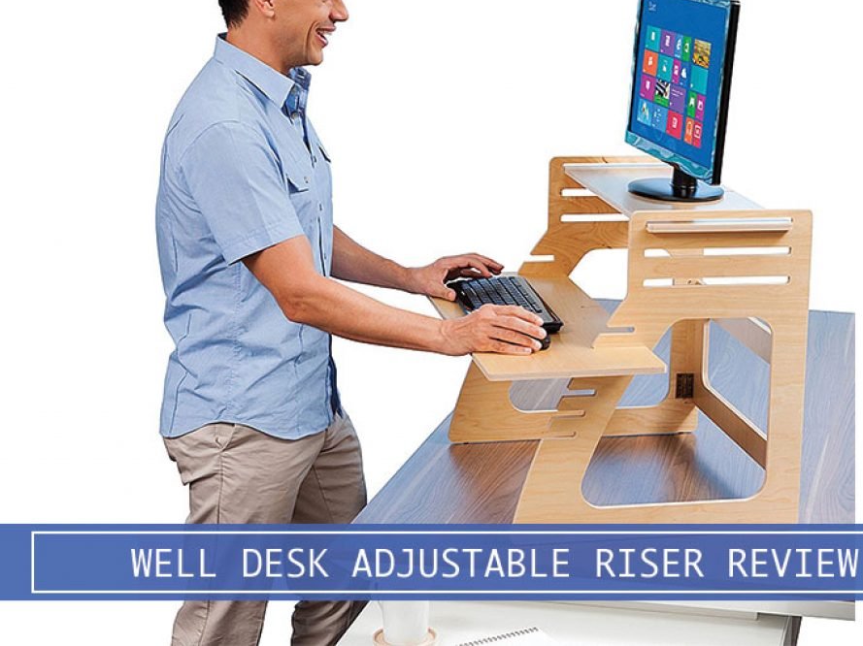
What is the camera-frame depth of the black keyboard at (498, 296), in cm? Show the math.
Edge pixels: (448, 286), (560, 319)
Actual size across the view ≈ 26.7 cm
Size in the image = √((560 - 448)² + (319 - 286)²) = 117 px
Focal length ≈ 1530 px
Distance from the camera = focal length × actual size / size in the image = 1530 × 26.7 / 117 = 349.2 cm
